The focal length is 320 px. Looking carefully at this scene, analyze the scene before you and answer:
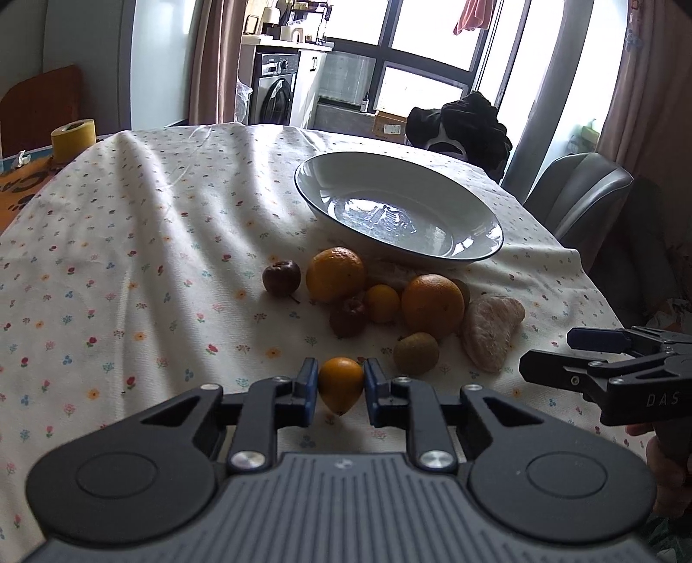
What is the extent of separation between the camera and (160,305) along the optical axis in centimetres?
18.4

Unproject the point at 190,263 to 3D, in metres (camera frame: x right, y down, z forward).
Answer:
(-0.110, -0.019, 0.215)

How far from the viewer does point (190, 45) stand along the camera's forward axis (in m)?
0.817

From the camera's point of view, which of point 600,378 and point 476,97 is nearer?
point 600,378

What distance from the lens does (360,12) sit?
201.4 cm

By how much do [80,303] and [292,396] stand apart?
18.3 cm

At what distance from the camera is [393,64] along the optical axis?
88.86 inches

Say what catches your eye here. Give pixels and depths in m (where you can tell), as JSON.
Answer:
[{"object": "smaller orange fruit", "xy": [381, 303], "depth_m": 0.205}, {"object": "grey chair", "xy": [584, 190]}, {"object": "empty white bowl", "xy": [475, 242], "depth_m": 0.293}, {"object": "kiwi", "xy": [416, 353], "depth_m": 0.181}, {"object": "peeled pomelo segment", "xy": [491, 331], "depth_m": 0.208}, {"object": "yellow tape roll", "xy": [72, 139]}]

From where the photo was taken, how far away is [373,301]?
206mm

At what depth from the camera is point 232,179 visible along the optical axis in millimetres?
331

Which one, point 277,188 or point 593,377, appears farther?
point 277,188

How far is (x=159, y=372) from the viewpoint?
154 mm

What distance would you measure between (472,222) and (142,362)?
0.323m

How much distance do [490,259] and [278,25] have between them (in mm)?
2889

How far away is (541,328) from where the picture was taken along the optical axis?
25.0 centimetres

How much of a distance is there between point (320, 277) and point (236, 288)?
0.196 ft

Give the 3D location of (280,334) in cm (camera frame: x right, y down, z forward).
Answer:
(-3.8, 2.8, 19.2)

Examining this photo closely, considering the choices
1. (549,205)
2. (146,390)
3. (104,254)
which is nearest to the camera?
(146,390)
